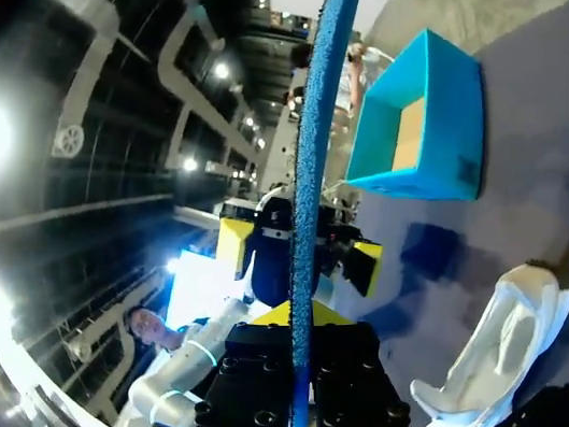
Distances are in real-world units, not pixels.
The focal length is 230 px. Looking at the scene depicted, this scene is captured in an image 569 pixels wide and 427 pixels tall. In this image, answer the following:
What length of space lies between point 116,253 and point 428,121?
645.4cm

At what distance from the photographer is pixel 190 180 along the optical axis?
7084 mm

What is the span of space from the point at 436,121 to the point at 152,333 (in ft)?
4.018

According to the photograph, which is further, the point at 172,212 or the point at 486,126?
the point at 172,212

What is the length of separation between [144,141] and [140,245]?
9.409 feet

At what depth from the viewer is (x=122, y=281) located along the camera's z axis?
4.848 metres

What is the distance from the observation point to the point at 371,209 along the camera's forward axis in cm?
73.8

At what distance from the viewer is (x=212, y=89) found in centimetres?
634.7

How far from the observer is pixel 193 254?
1894 mm

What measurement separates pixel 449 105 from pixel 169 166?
6.901m

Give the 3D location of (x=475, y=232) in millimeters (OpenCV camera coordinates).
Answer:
(303, 30, 265)

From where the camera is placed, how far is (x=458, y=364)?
137 mm

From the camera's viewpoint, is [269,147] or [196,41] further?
[269,147]

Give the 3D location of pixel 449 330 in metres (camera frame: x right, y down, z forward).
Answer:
(0.262, 0.191, 0.258)

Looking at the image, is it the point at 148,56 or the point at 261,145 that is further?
the point at 261,145

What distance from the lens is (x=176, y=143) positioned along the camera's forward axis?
5886 mm

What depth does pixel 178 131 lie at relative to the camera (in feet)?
18.930
